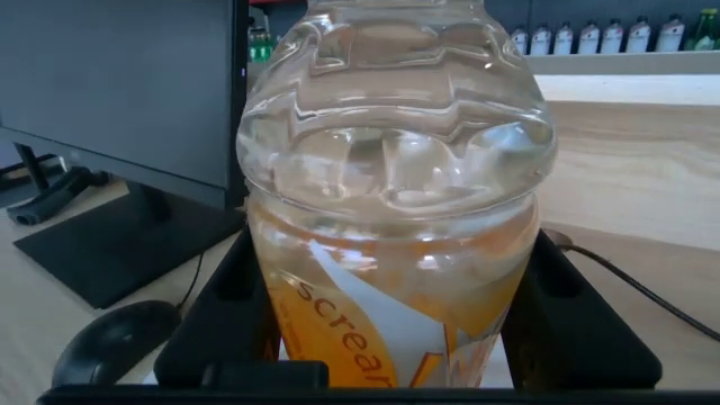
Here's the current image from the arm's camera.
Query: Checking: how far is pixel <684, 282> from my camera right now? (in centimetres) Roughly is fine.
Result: Depth: 31 cm.
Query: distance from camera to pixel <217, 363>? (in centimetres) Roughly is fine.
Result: Roughly 6 cm.
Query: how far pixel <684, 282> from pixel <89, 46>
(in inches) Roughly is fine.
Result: About 22 in.
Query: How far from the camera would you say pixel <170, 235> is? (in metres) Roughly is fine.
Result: I'd say 0.41 m.
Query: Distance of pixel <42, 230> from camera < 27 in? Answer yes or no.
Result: Yes
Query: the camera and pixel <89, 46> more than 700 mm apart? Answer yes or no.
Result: No
